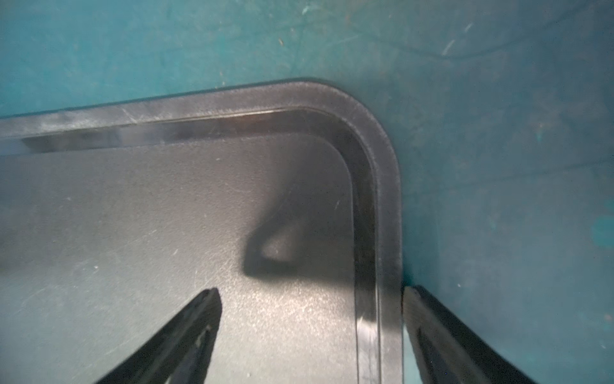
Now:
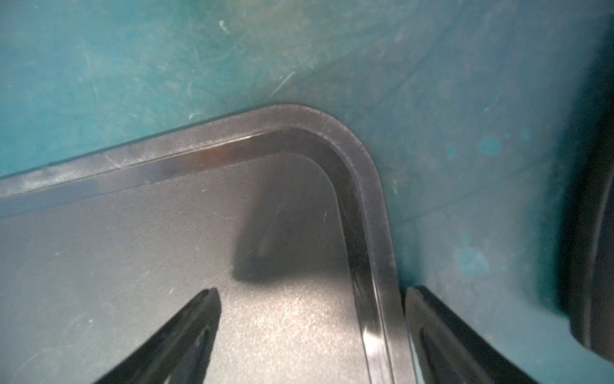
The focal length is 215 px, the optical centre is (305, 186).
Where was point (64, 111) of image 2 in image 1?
out of view
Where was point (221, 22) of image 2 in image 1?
out of view
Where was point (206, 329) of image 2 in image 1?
on the gripper
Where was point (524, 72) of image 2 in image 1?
out of view
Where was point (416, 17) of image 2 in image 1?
out of view
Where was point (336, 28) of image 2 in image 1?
out of view
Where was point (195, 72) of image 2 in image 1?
out of view
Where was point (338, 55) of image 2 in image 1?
out of view
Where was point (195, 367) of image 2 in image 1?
on the gripper
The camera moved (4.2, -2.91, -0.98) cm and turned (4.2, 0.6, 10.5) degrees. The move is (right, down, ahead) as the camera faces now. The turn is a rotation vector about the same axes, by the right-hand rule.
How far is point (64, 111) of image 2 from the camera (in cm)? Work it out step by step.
Same point in image 1: out of view, so can't triangulate
Depth by eye ≈ 11.7 cm
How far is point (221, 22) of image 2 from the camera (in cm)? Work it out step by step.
Same point in image 1: out of view, so can't triangulate
Depth by eye ≈ 10.1 cm
